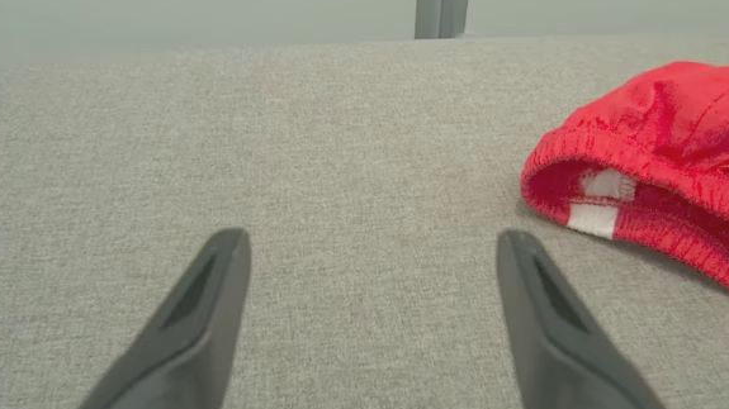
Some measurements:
**Question:** Distance of the spot at pixel x=580, y=379 from the lens? A rough figure will do.
**Answer:** 8 cm.

**Question:** Let me know the depth of the spot at pixel x=132, y=8. A rough figure will do.
**Answer:** 66 cm.

**Question:** i need the depth for the spot at pixel x=145, y=151
A rough figure will do.
**Answer:** 31 cm.

**Question:** What depth does the camera see the spot at pixel x=595, y=251 at? A rough figure will do.
**Answer:** 25 cm.

